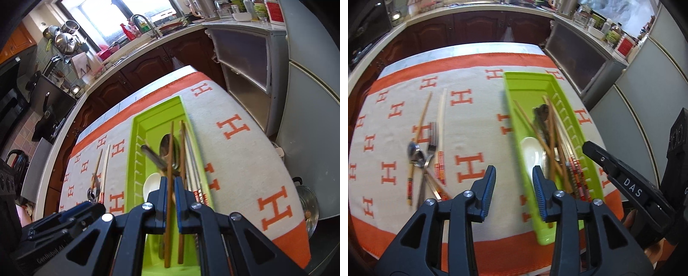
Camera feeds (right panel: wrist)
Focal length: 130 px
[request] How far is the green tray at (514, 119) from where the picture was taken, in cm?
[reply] 19.1 centimetres
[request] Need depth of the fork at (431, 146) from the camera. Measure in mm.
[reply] 190 millimetres
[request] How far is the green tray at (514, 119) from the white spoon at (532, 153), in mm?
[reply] 63 millimetres
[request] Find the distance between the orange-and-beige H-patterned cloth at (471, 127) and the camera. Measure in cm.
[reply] 22.5 centimetres
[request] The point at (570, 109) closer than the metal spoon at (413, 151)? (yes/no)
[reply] no
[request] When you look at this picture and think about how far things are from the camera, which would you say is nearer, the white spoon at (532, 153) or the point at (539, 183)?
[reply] the point at (539, 183)
